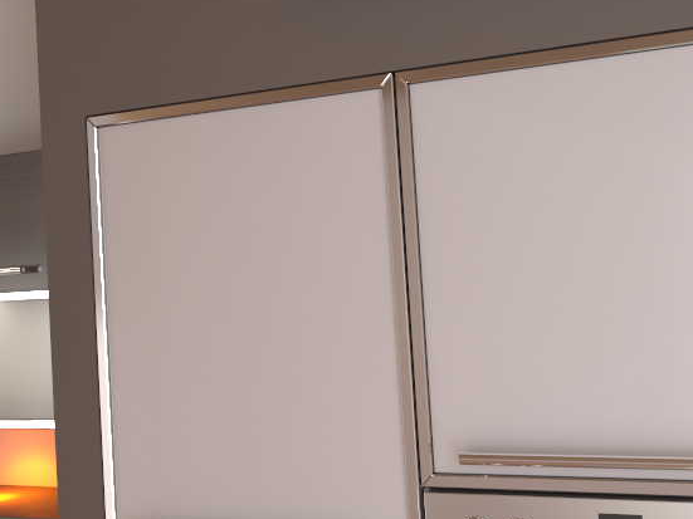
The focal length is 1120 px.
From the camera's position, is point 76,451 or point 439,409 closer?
point 439,409

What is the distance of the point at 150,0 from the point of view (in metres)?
1.90

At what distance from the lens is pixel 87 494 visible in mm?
1975

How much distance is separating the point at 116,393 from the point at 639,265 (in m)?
0.93

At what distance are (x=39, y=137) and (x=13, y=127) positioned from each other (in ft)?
0.31

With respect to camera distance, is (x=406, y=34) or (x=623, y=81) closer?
(x=623, y=81)

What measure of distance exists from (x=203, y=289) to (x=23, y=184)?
0.74 metres

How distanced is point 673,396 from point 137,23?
107 centimetres

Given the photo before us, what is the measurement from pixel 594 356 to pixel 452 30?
1.71ft

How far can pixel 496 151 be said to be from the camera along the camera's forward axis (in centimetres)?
164

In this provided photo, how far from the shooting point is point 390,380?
172 cm

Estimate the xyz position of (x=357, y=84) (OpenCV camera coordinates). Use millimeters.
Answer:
(18, -273, 1728)

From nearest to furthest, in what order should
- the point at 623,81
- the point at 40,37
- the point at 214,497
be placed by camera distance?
1. the point at 623,81
2. the point at 214,497
3. the point at 40,37

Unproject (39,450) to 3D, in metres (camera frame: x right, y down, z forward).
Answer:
(-0.76, 0.47, 2.80)

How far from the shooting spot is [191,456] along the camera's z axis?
74.2 inches

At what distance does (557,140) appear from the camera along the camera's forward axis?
5.23 feet

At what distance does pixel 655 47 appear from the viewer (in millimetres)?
1524

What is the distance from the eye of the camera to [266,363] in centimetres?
182

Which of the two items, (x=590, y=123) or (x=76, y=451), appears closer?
(x=590, y=123)

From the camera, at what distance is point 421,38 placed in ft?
5.50

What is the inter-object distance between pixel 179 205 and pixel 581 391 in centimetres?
74

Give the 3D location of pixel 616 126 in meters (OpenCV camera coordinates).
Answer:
(0.38, -0.19, 1.56)

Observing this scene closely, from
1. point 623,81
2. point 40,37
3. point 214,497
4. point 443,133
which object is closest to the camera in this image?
point 623,81
